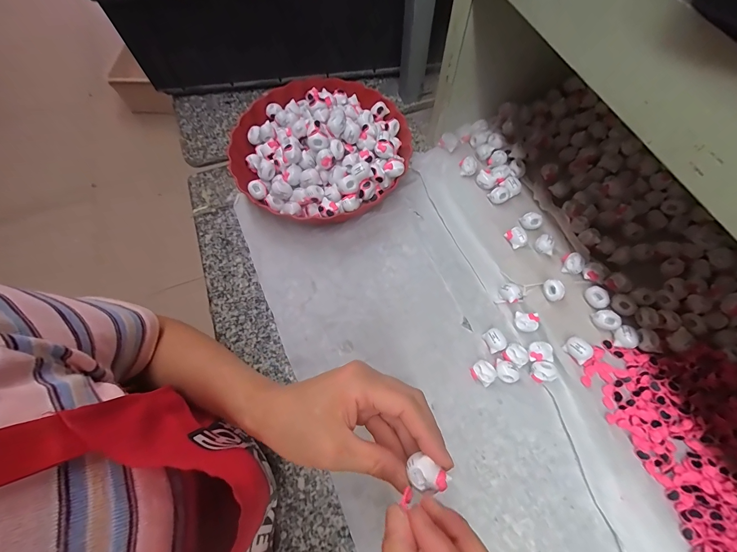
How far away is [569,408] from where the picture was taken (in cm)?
35.0

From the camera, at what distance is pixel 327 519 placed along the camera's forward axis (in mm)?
319

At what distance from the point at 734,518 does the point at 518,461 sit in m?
0.176

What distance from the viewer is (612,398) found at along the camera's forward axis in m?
0.340

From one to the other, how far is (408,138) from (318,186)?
15.2cm

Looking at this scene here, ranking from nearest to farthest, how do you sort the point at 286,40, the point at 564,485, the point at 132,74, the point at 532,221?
the point at 564,485 → the point at 532,221 → the point at 286,40 → the point at 132,74

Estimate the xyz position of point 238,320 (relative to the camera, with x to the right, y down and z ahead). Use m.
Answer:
(-0.160, 0.055, 0.404)

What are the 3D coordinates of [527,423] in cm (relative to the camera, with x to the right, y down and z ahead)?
(17.0, 15.8, 34.9)

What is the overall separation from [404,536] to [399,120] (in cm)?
47.7

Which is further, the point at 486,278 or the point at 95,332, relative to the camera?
the point at 486,278

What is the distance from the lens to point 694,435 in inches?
12.57

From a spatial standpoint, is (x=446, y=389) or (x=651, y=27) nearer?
(x=651, y=27)

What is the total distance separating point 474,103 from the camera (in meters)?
0.462

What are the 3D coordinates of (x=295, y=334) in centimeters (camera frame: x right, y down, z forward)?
(-8.8, 7.0, 39.3)

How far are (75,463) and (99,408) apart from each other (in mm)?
27

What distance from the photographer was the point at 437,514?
0.184m

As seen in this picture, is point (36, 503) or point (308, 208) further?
point (308, 208)

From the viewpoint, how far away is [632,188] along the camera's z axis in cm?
43.4

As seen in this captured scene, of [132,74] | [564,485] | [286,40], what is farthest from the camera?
[132,74]

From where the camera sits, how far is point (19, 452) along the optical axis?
0.141 m

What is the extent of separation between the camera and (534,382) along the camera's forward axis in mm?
363

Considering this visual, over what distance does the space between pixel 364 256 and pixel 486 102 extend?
0.928 feet

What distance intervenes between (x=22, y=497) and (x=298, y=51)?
2.265 feet
